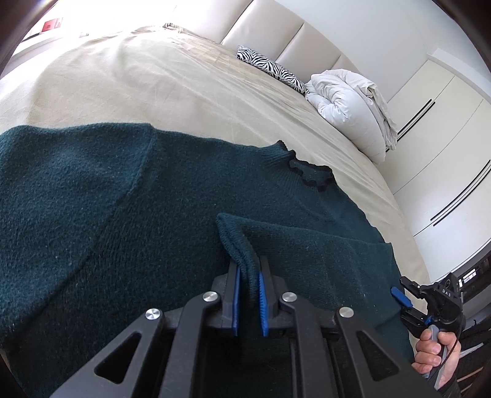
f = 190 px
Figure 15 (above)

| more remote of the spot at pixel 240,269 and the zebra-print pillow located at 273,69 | the zebra-print pillow located at 273,69 |
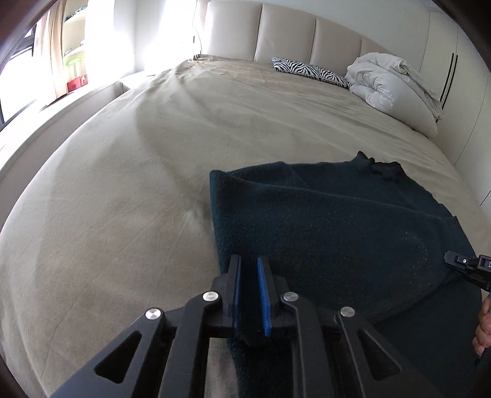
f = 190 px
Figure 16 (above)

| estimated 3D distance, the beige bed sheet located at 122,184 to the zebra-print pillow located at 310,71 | 141.0 centimetres |
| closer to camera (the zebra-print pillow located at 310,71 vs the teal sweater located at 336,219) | the teal sweater |
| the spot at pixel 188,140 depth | 23.3 centimetres |
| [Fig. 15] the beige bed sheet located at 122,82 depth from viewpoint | 15.5 centimetres |
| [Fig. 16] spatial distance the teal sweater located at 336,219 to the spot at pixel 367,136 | 37.2 centimetres |
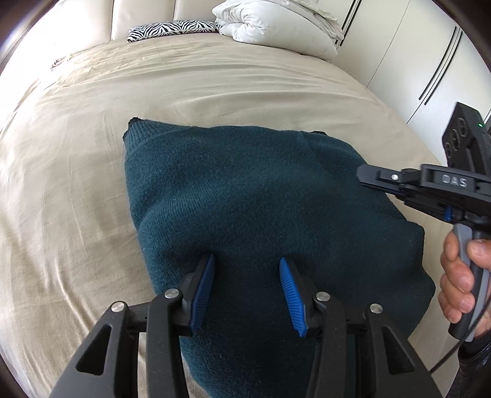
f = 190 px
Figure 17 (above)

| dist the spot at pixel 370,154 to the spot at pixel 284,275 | 29.4 centimetres |
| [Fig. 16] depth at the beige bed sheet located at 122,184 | 16.5 centimetres |
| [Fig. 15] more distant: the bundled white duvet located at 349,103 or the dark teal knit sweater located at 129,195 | the bundled white duvet |
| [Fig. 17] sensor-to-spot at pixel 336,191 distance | 15.5 centimetres |
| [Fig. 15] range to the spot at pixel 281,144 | 23.0 centimetres |
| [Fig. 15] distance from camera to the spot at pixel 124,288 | 6.9 centimetres |
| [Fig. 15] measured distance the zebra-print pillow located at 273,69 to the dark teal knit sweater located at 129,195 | 137.7 centimetres |
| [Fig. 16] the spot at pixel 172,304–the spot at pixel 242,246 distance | 6.6 centimetres |
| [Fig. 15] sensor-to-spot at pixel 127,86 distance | 15.6 centimetres |
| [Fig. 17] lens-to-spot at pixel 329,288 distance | 11.8 centimetres |
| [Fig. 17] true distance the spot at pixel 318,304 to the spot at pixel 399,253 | 14.4 centimetres |
